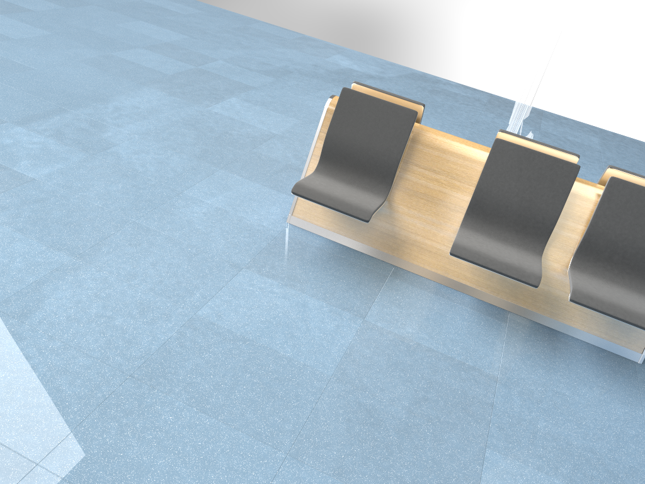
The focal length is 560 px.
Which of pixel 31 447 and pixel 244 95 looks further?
pixel 244 95

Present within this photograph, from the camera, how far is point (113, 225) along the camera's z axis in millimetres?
3235

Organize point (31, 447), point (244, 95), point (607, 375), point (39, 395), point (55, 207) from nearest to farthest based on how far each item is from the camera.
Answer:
point (31, 447)
point (39, 395)
point (607, 375)
point (55, 207)
point (244, 95)

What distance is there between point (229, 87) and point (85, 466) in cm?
445

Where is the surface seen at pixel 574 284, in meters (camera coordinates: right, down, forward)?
(1.34, 0.23, 2.97)

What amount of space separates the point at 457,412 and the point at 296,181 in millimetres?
2237

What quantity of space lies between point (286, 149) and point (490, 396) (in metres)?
2.76

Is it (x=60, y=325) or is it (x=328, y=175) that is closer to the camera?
(x=60, y=325)

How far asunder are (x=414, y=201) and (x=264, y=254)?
3.19 feet

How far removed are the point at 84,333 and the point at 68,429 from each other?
517mm

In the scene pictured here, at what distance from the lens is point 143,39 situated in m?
6.53

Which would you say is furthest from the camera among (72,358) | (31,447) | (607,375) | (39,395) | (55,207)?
(55,207)

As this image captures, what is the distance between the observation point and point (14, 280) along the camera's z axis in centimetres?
268

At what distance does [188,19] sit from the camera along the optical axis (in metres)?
7.81

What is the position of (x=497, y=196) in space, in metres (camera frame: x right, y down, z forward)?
(1.01, -0.26, 3.24)

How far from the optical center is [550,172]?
3.16m

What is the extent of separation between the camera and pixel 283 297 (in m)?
3.01

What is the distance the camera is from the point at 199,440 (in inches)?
84.7

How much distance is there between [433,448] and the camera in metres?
2.36

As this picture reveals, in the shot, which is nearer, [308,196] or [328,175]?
[308,196]

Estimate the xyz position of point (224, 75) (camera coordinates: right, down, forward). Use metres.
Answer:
(-1.06, -1.79, 6.03)

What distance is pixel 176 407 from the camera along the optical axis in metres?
2.26

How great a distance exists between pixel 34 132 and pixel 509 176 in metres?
3.25
